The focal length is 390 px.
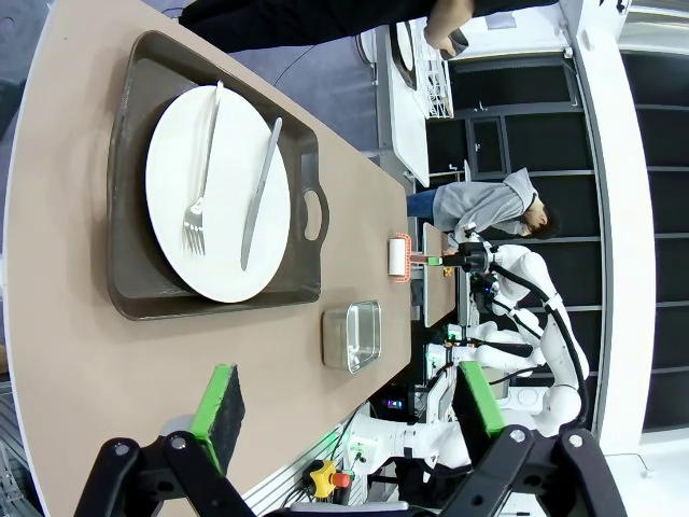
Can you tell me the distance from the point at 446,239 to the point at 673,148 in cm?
312.0

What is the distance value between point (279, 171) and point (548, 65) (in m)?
4.78

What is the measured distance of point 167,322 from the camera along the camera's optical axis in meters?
0.38

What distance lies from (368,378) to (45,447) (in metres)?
0.75

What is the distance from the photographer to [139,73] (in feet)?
1.09

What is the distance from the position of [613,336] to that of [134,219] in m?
4.28

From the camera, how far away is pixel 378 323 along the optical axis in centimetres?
82.8

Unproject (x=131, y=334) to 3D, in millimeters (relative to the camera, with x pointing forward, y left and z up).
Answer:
(333, 202, -67)

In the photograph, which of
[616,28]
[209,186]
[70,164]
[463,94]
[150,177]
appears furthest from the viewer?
[463,94]

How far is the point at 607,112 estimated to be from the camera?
3.35 metres

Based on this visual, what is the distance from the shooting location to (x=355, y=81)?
114.83 inches

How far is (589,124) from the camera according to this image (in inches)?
141.50

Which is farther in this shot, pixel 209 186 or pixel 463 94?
pixel 463 94

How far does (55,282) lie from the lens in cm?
25.9

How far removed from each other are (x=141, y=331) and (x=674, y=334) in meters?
4.64

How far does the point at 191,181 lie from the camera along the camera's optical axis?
394 mm

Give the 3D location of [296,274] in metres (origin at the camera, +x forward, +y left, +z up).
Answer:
(0.616, 0.074, -0.015)

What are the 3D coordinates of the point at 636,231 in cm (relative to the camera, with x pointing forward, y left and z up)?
(324.8, -303.3, 34.5)

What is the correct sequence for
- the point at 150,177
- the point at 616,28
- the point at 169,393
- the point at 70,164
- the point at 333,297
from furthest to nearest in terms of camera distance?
1. the point at 616,28
2. the point at 333,297
3. the point at 169,393
4. the point at 150,177
5. the point at 70,164

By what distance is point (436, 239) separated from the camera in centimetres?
243.0

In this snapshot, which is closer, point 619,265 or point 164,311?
point 164,311

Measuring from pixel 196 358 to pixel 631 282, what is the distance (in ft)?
13.87

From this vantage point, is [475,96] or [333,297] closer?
[333,297]
